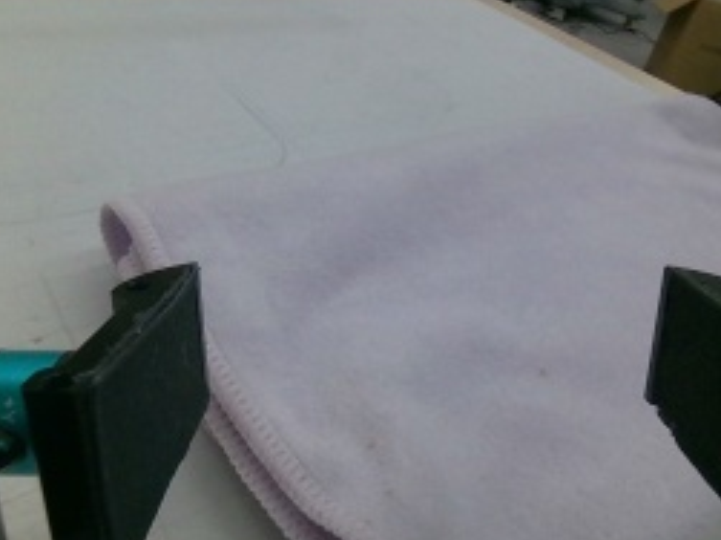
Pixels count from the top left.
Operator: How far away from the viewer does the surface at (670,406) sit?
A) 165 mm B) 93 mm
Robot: B
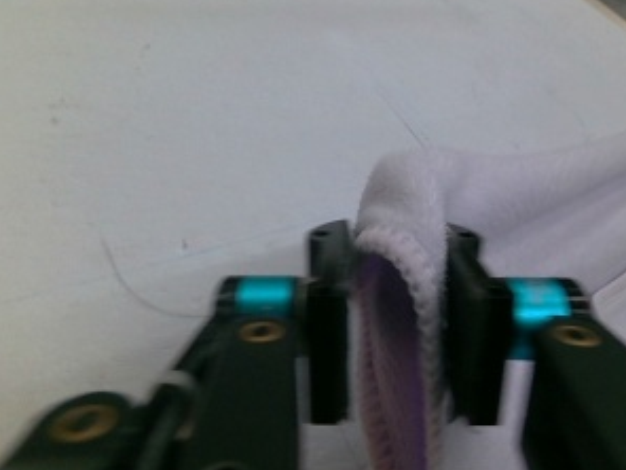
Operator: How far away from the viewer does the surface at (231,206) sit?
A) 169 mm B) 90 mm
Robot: A
